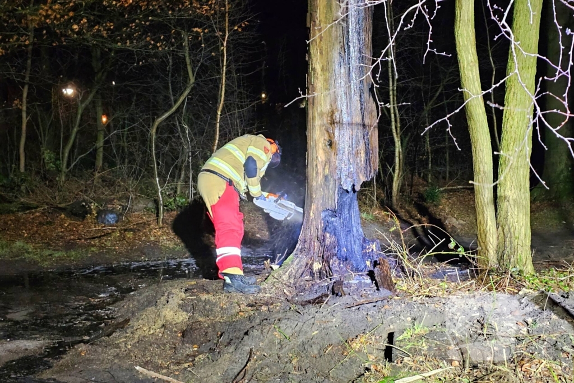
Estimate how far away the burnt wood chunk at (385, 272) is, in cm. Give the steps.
Endpoints: (381, 257), (390, 291)
Actual size ≈ 36.8 cm
Apparent size = √((390 − 381)² + (291 − 257)²) = 35 px
Focal length ≈ 470 px
Depth = focal length × actual size / apparent size = 470 × 36.8 / 35 = 494.2 cm
